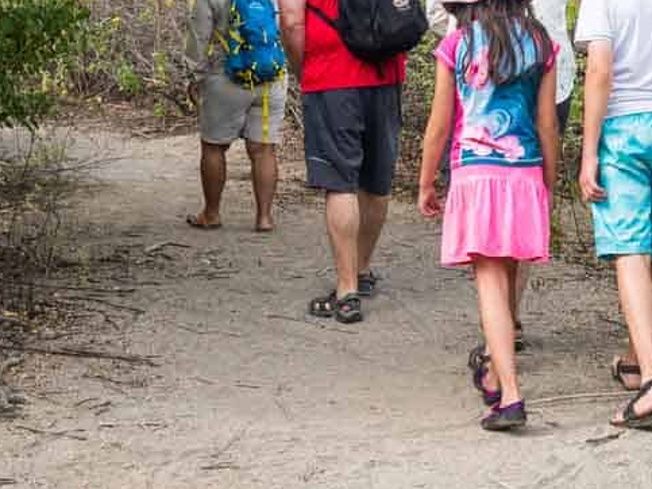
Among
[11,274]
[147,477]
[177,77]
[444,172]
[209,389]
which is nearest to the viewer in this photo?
[147,477]

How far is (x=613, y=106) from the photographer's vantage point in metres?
5.83

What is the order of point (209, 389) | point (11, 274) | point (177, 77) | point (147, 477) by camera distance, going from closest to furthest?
point (147, 477)
point (209, 389)
point (11, 274)
point (177, 77)

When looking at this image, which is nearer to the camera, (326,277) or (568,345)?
(568,345)

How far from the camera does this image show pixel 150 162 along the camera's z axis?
12.9m

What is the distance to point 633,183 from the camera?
5.84m

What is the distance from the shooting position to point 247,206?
11031 millimetres

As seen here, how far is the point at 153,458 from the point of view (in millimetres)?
5711

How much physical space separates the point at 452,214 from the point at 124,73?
10020 mm

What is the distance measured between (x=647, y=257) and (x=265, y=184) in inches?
172

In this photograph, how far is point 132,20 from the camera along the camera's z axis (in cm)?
1635

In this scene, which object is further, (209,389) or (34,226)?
(34,226)

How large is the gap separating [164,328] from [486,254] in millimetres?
2377

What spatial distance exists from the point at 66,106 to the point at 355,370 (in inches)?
379

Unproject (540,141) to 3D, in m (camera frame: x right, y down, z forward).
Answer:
(0.89, -0.43, 6.07)

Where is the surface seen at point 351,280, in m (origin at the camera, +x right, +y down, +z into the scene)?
(0.14, 0.19, 7.89)

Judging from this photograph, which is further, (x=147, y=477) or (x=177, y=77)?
(x=177, y=77)

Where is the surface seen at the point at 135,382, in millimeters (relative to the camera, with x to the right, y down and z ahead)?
(-882, 641, 6785)

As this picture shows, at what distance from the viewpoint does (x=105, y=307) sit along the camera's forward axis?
8.11 metres

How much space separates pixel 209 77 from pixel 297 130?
4.70 m

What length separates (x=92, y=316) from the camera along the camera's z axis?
7903 mm

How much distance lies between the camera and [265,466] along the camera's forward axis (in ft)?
18.4

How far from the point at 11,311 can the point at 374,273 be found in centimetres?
225
